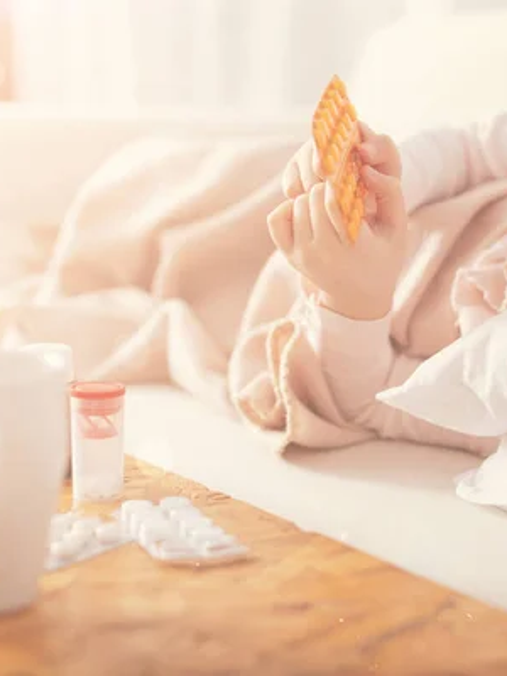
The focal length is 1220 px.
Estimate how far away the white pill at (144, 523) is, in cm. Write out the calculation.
Endpoints: (126, 522), (168, 523)
Real size: about 2.4 cm
Size in pixels = sqrt((168 - 126)^2 + (523 - 522)^2) = 42 px
Depth = focal length * real size / size in pixels = 1220 * 2.4 / 42 = 69.7 cm
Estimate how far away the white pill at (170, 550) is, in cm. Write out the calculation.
Endpoints: (148, 549), (197, 554)
Real size: about 2.6 cm
Size in pixels = sqrt((197 - 148)^2 + (554 - 549)^2) = 49 px
Depth = focal length * real size / size in pixels = 1220 * 2.6 / 49 = 64.7 cm
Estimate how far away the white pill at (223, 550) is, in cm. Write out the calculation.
Endpoints: (201, 554), (247, 548)
Real size: about 2.5 cm
Size in pixels = sqrt((247 - 201)^2 + (554 - 548)^2) = 46 px
Depth = focal length * real size / size in pixels = 1220 * 2.5 / 46 = 66.3 cm
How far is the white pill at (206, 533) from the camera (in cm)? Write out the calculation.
Endpoints: (186, 534), (232, 537)
Real size: about 2.5 cm
Size in pixels = sqrt((232 - 186)^2 + (537 - 534)^2) = 46 px
Depth = focal length * real size / size in pixels = 1220 * 2.5 / 46 = 66.3 cm
